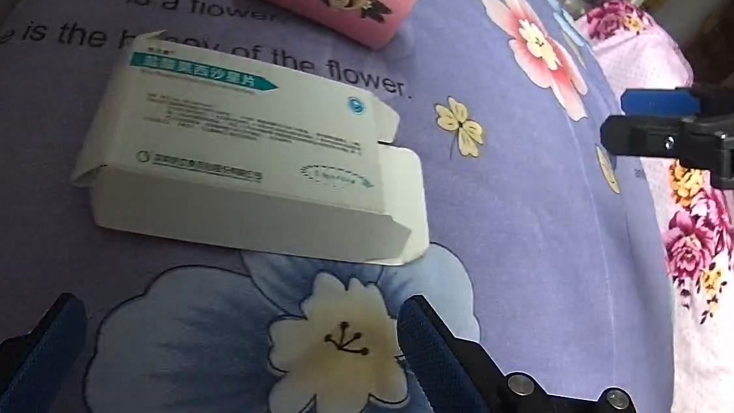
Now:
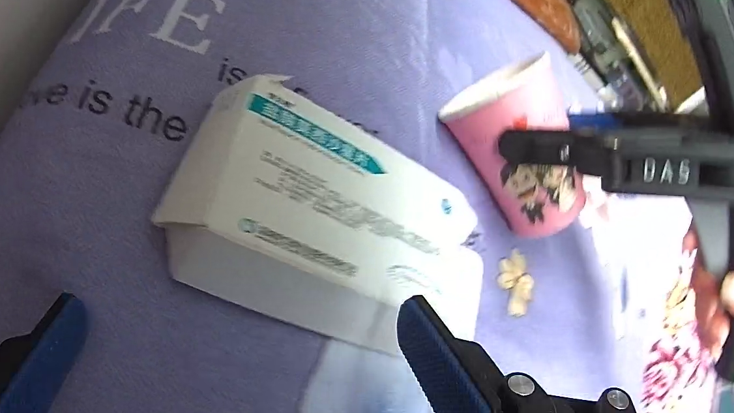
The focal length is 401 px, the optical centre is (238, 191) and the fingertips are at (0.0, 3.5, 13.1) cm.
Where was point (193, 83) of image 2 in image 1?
[108, 9]
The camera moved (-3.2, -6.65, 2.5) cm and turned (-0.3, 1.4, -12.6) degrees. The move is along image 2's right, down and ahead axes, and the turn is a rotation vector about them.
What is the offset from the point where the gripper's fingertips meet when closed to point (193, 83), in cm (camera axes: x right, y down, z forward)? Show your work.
Match in image 1: (108, 9)
Lens distortion: too large to triangulate
Depth by eye ≈ 16.3 cm
Right of the camera = (x - centre x) * depth / focal length = (193 - 238) * 16.3 / 401 = -1.8 cm
Down from the camera = (y - centre y) * depth / focal length = (83 - 191) * 16.3 / 401 = -4.4 cm
Offset = (right, down, depth) - fingertips = (-1.8, -4.4, 16.3) - (0.0, 3.5, 13.1) = (-1.8, -7.9, 3.2) cm
Between the fingers? no
